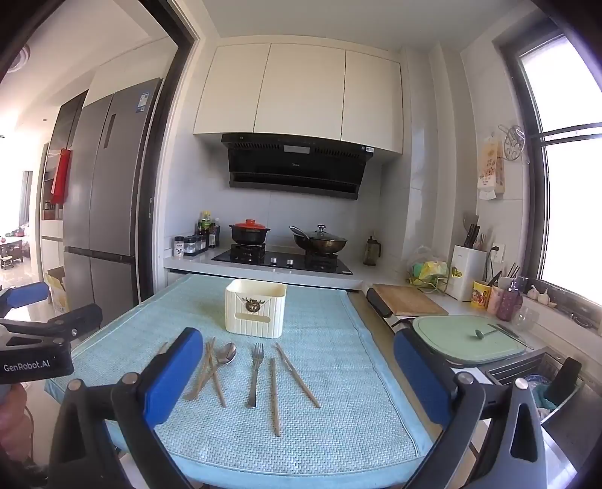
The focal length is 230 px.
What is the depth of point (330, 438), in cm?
29.1
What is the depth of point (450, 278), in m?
0.94
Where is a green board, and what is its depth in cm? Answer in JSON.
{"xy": [450, 335], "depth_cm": 50.7}
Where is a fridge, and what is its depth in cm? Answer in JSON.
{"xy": [120, 143], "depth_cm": 89.7}
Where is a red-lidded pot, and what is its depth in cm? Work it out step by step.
Position in the image: (245, 233)
Edge pixels: (232, 232), (266, 232)
Apparent size = 266 − 232 = 34 px
Actual size ≈ 20.5 cm
Distance = focal length × actual size / apparent size = 230 × 20.5 / 34 = 138.7 cm
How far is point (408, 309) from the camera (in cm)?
69.6
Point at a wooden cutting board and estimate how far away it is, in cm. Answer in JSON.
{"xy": [404, 299], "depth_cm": 78.8}
